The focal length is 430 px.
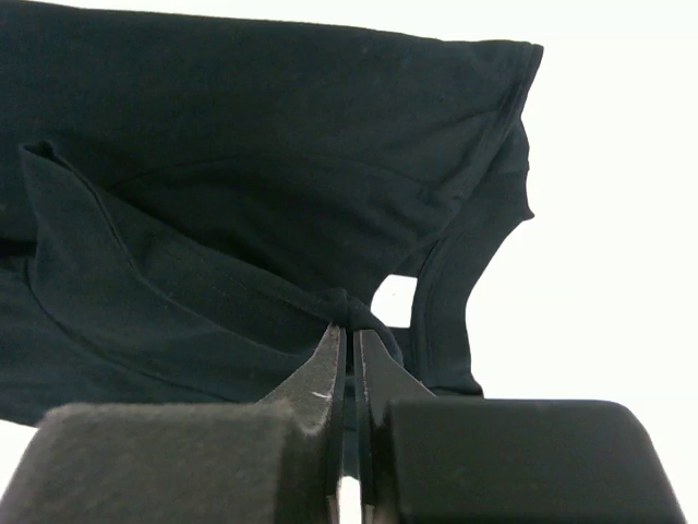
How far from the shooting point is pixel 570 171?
224mm

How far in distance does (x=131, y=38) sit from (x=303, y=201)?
0.11m

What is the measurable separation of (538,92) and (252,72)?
0.14m

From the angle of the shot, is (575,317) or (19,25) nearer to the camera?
(19,25)

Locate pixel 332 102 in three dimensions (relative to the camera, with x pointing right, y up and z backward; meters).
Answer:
(-0.011, 0.079, -0.207)

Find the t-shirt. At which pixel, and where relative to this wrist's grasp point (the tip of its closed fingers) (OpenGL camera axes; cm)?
(273, 164), offset (-3.9, 7.5, -7.1)

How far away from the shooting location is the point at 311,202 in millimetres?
226

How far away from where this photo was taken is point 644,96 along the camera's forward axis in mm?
211

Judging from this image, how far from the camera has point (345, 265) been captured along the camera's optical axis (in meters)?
0.24

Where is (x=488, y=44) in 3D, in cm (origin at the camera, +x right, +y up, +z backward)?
(6.3, 10.3, -19.9)

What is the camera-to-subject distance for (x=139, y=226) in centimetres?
20.6

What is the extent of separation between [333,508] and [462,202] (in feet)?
0.59

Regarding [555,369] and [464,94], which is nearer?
[464,94]

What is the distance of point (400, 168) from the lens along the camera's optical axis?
0.22m

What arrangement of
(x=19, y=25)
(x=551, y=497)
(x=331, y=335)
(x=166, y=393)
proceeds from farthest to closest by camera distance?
(x=166, y=393)
(x=19, y=25)
(x=331, y=335)
(x=551, y=497)

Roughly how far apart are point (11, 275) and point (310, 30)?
0.670ft

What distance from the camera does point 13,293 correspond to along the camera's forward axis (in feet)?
0.76

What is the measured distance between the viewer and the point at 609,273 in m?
0.25
